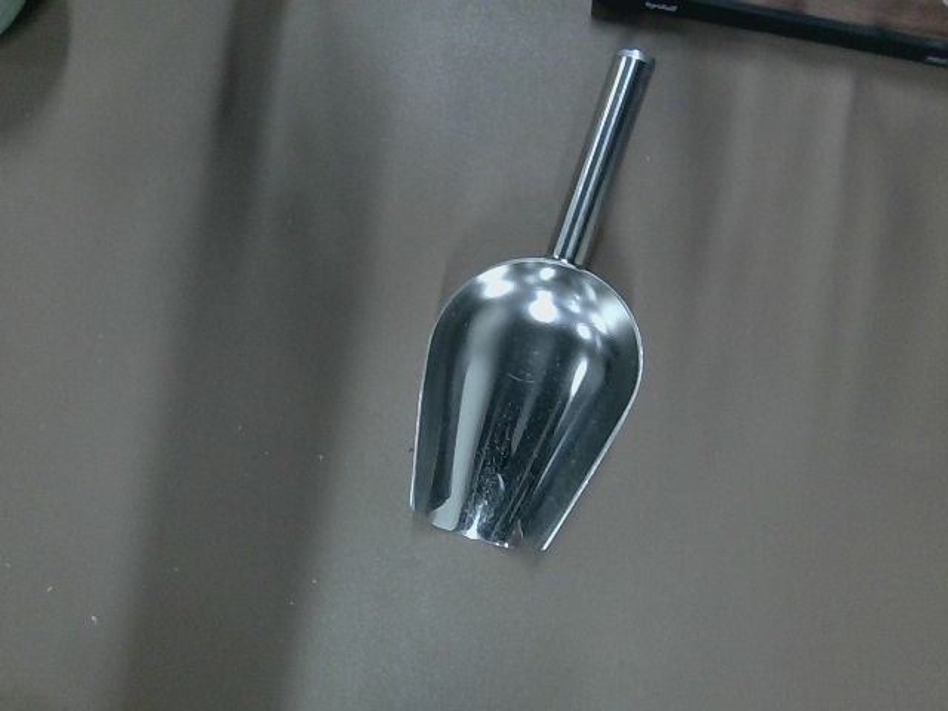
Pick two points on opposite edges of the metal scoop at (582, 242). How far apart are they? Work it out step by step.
Real size ~ 23.2 cm
Edge pixels: (465, 536), (653, 67)
Apparent size = sqrt((653 - 465)**2 + (536 - 67)**2) = 505 px
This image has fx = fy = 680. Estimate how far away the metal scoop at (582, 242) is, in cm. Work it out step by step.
Depth = focal length * real size / apparent size = 680 * 23.2 / 505 = 31.2 cm
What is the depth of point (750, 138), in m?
0.348
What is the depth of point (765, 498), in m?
0.354
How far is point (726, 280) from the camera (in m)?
0.350
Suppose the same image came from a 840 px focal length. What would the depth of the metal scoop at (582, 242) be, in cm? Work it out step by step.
Depth = focal length * real size / apparent size = 840 * 23.2 / 505 = 38.6 cm
